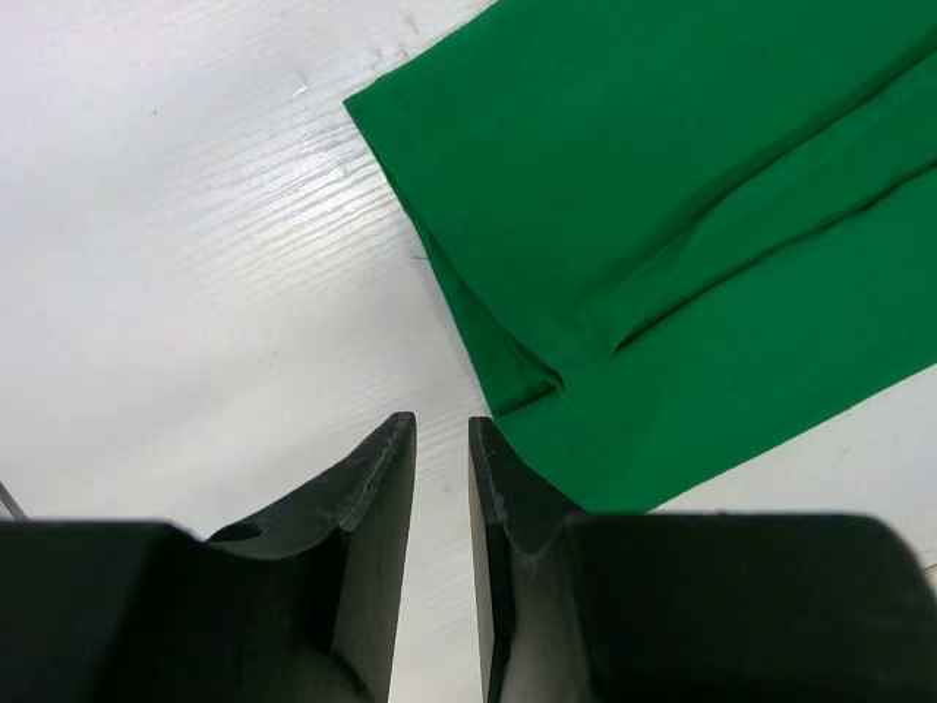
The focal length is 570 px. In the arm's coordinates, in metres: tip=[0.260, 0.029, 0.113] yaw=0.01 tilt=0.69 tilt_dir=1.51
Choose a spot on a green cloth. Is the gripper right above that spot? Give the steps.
Green cloth: at (668, 201)
Going straight down, the gripper lands at: (437, 355)
Error right in the picture: about 0.094 m
Error up in the picture: about 0.065 m
Picture right, in the arm's axes = (cos(yaw), sin(yaw)) = (cos(0.01), sin(0.01)) = (1.000, 0.010)
Picture up, in the arm's axes = (-sin(yaw), cos(yaw)) = (-0.010, 1.000)
Move = error right * picture right + error up * picture up = 0.094 * (1.000, 0.010) + 0.065 * (-0.010, 1.000) = (0.093, 0.066) m
New position = tip + move = (0.260, 0.029) + (0.093, 0.066) = (0.353, 0.095) m
Length of the move = sqrt(0.093^2 + 0.066^2) = 0.114 m
Lined up (within 0.02 m)? 0.114 >= 0.02, so no
